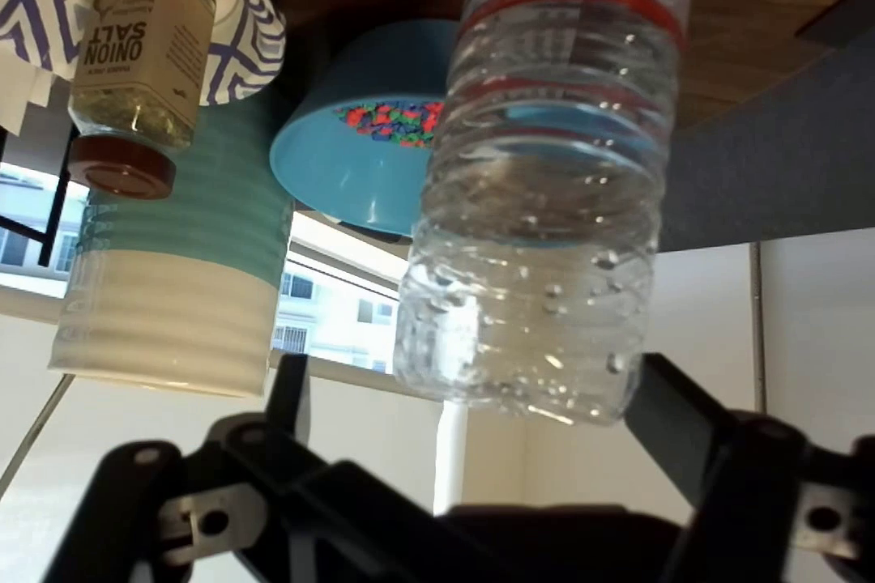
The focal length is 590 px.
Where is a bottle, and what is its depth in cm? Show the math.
Location: (527, 280)
Edges: (425, 184), (660, 216)
Size in pixels = sqrt((660 - 425)**2 + (216 - 184)**2) = 237 px
Real size ~ 6.1 cm
Depth = focal length * real size / size in pixels = 590 * 6.1 / 237 = 15.2 cm
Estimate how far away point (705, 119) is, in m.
0.326
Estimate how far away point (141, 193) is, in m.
0.266
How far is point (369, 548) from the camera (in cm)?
8.0
